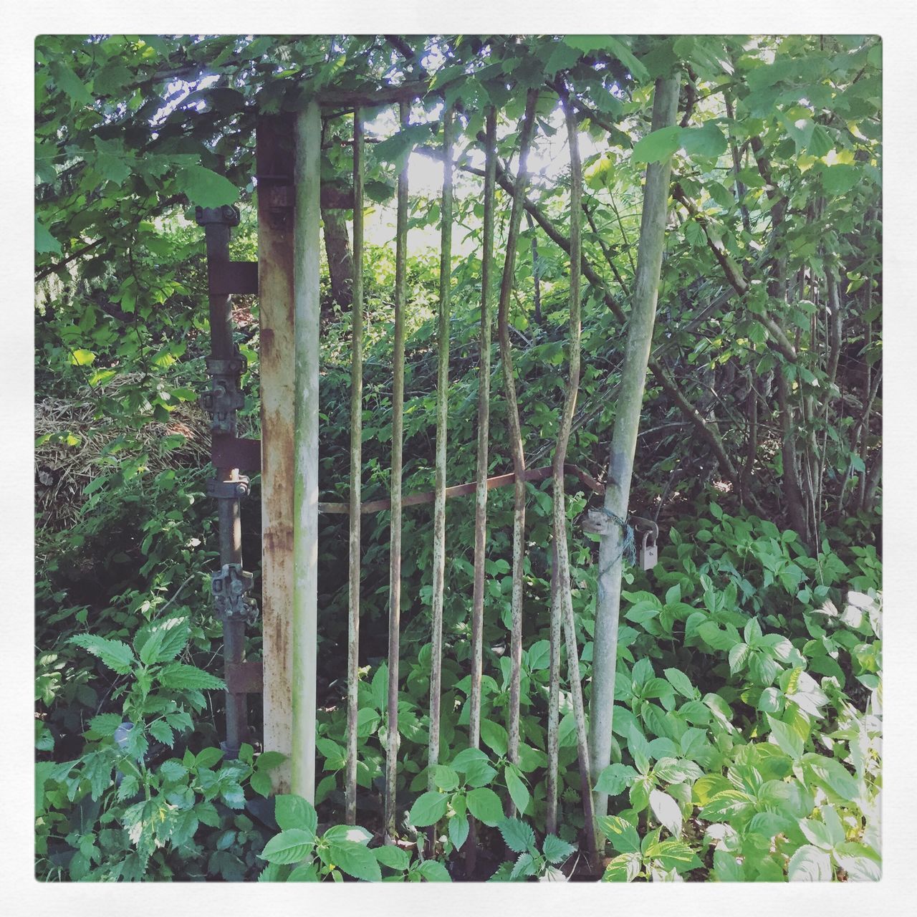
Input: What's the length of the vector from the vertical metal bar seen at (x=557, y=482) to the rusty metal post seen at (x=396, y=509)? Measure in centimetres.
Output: ~37 cm
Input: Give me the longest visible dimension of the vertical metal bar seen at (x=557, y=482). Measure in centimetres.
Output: ~178 cm
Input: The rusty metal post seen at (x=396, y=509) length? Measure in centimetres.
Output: ~165 cm
